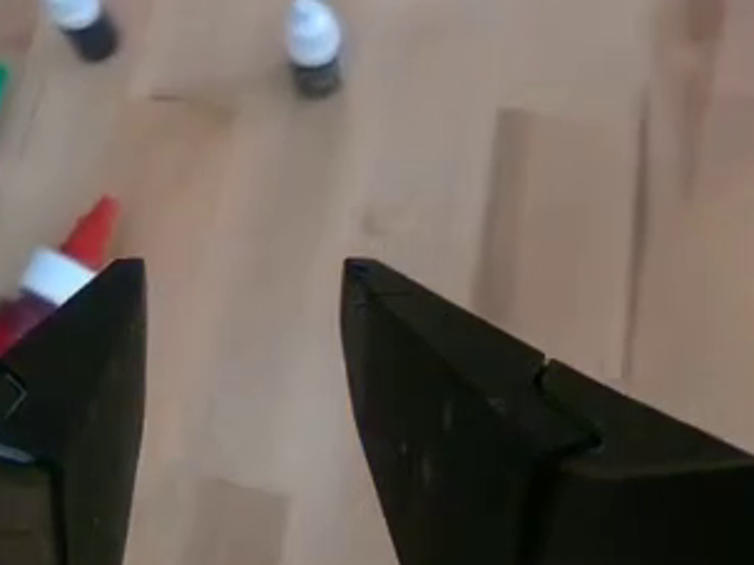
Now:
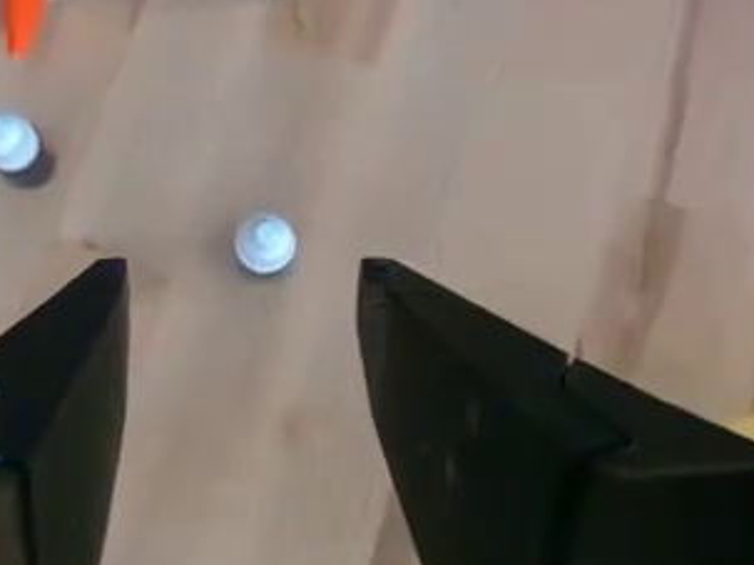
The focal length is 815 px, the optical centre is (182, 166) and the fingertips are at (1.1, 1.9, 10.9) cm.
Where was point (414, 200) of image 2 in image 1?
[454, 7]
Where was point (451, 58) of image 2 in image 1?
out of view
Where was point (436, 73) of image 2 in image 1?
out of view
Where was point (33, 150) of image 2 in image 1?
[95, 3]
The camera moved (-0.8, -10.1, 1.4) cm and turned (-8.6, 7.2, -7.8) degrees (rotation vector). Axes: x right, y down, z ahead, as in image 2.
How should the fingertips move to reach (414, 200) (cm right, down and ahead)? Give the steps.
In image 1: (454, 7)
Lens distortion: small
Without the rotation = (454, 7) rotated by (8.6, -7.2, 7.8) degrees = (379, -84)
Parallax in y = -84 - 200 = -284 px
Pixels from centre = -84 - 166 = -250 px
Depth = (focal length * move down - pixels from centre * move ahead) / parallax = (815 * (-10.1) - (-250) * 1.4) / (-284) = (-8231.5 - (-350)) / (-284) = -7881.5 / (-284) = 27.8 cm
Right of the camera = (x - centre x) * depth / focal length = (414 - 182) * 27.8 / 815 = 7.9 cm
Down from the camera = (y - centre y) * depth / focal length = (200 - 166) * 27.8 / 815 = 1.2 cm
From the fingertips = (right, down, depth) - fingertips = (7.9, 1.2, 27.8) - (1.1, 1.9, 10.9) = (6.8, -0.7, 16.9) cm
Between the fingers? no
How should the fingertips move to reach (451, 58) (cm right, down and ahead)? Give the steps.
In image 1: out of view, so can't triangulate
Depth by eye ~ 28.6 cm
Right of the camera = (x - centre x) * depth / focal length = (451 - 182) * 28.6 / 815 = 9.4 cm
Down from the camera = (y - centre y) * depth / focal length = (58 - 166) * 28.6 / 815 = -3.8 cm
From the fingertips = (right, down, depth) - fingertips = (9.4, -3.8, 28.6) - (1.1, 1.9, 10.9) = (8.3, -5.7, 17.7) cm
Between the fingers? no
